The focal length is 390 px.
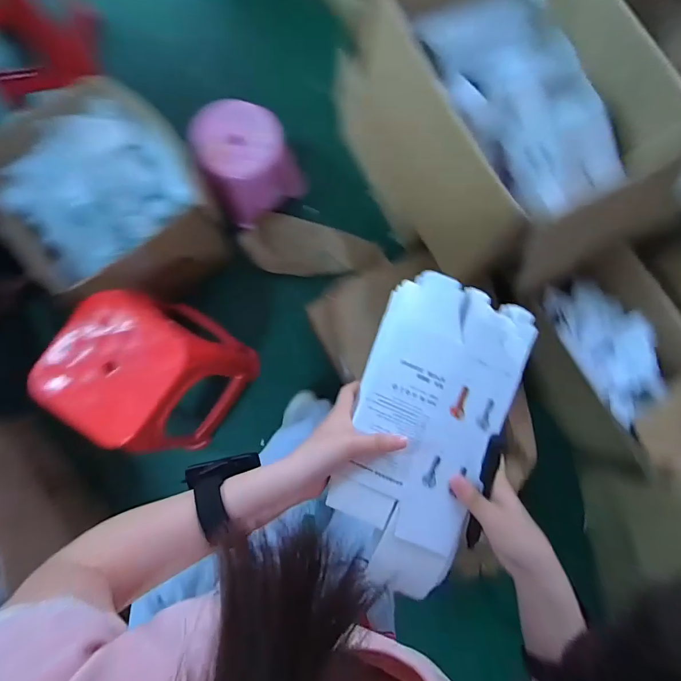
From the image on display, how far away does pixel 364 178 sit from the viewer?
113.4cm

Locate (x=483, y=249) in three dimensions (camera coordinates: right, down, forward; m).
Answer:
(0.244, -0.156, 0.672)

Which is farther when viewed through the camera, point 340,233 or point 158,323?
point 340,233

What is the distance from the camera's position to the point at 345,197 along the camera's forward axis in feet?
4.03

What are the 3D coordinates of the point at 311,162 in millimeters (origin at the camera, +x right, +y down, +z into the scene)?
(-91, -551, 1219)

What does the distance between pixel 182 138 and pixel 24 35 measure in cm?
66.6

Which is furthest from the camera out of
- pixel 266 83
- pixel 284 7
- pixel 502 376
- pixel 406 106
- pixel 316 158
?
pixel 316 158

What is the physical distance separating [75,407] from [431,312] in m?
0.77

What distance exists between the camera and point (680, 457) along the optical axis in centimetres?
88.3

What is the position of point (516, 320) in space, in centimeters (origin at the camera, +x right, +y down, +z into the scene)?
(18.2, -2.0, 40.7)

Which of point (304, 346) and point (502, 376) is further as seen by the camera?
point (304, 346)

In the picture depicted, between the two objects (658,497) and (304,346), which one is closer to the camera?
(658,497)

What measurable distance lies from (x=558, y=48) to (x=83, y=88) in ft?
3.80

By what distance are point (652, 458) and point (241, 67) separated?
4.649ft

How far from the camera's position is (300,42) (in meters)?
1.03

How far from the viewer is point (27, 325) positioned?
1.33 m

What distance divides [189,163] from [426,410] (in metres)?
1.01

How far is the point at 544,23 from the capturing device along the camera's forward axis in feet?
2.58

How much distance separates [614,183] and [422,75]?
0.41 metres

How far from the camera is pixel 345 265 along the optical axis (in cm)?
121.3

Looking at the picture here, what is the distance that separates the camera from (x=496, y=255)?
671mm

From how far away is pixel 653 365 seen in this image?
1.06m

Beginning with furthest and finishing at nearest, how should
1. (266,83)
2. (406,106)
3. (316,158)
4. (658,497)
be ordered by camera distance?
1. (316,158)
2. (266,83)
3. (658,497)
4. (406,106)
